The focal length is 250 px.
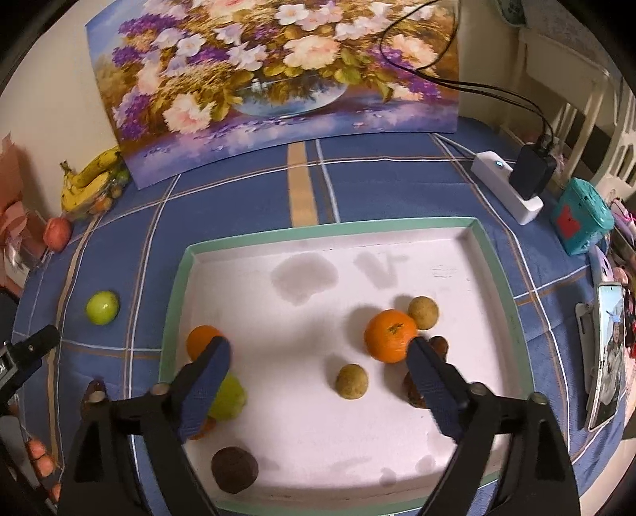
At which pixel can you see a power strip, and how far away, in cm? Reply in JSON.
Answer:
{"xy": [507, 184], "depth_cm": 22.5}

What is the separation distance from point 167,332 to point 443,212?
299 mm

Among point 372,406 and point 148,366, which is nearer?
point 372,406

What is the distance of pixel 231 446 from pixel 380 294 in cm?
17.8

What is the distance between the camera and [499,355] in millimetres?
158

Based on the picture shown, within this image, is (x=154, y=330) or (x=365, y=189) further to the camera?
(x=365, y=189)

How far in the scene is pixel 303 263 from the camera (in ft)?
0.734

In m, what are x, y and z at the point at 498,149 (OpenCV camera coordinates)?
(0.333, -0.227, 0.311)

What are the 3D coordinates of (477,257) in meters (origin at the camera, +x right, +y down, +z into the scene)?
(0.157, -0.015, 0.201)

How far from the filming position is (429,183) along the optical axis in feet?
0.866

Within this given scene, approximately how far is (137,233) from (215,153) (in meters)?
0.174

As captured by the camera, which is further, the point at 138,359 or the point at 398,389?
the point at 138,359

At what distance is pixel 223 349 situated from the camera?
9.7 centimetres

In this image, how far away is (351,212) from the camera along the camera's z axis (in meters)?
0.244

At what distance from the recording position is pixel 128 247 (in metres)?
0.269

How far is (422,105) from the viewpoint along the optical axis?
0.961 feet

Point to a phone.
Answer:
(606, 349)

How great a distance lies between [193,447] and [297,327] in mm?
144

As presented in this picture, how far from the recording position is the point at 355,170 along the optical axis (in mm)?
282

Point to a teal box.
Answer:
(582, 220)

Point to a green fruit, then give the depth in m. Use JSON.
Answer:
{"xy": [228, 399], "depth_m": 0.143}
